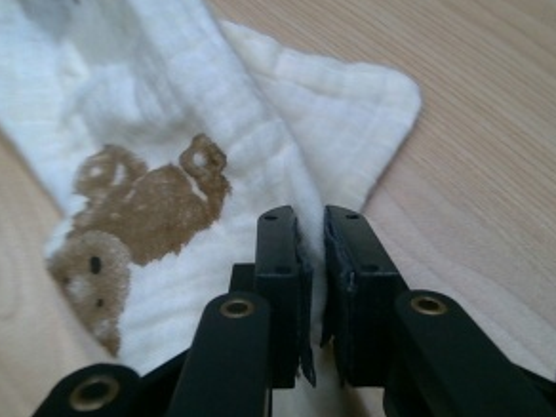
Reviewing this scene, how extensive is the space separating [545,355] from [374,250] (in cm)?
8.0

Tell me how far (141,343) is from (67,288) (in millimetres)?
35

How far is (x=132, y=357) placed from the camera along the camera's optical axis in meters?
0.106

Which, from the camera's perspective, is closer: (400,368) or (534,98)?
(400,368)

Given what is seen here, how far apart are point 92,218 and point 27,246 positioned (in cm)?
3.2

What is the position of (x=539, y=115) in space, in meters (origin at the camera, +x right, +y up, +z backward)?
(0.101, 0.036, -0.160)

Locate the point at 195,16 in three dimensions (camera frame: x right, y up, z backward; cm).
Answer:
(-3.4, 7.8, -16.7)

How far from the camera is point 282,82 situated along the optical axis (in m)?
0.171

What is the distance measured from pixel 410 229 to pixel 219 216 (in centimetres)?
6.4

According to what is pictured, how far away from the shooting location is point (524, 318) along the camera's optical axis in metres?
0.126

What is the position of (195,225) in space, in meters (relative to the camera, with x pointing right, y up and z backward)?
(-0.027, -0.005, -0.132)

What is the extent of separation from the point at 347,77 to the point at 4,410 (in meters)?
0.164

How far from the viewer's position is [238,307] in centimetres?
6.9

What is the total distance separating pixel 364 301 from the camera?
7.4 cm

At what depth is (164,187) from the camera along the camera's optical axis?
14.0cm

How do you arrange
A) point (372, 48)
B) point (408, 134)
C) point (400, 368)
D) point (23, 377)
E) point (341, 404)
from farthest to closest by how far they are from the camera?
point (372, 48), point (408, 134), point (23, 377), point (341, 404), point (400, 368)

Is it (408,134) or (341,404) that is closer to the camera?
(341,404)

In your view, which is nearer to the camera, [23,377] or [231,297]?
[231,297]

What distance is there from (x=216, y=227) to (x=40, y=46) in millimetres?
126

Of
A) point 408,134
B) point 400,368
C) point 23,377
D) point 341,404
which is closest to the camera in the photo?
point 400,368

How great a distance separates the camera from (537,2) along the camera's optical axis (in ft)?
0.616

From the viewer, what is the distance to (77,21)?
0.586 ft

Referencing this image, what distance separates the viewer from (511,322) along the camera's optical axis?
4.96 inches
